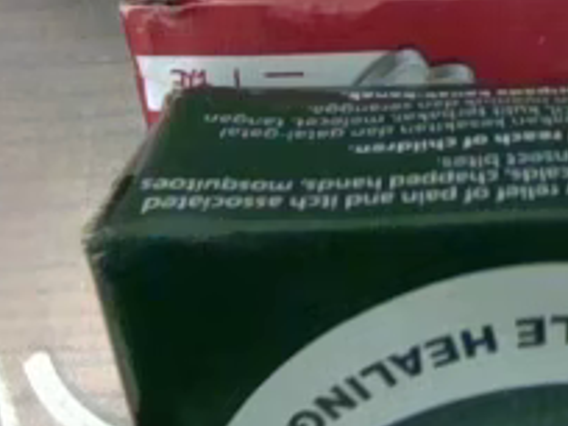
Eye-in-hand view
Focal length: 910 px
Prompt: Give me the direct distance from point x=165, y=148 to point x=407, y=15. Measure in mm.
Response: 26mm

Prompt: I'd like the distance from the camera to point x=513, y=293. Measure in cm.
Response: 6.3cm

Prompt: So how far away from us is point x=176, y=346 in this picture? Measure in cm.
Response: 6.8cm

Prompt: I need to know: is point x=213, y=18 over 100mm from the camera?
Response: no

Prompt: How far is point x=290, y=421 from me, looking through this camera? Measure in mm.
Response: 70mm

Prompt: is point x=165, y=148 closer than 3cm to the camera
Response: no

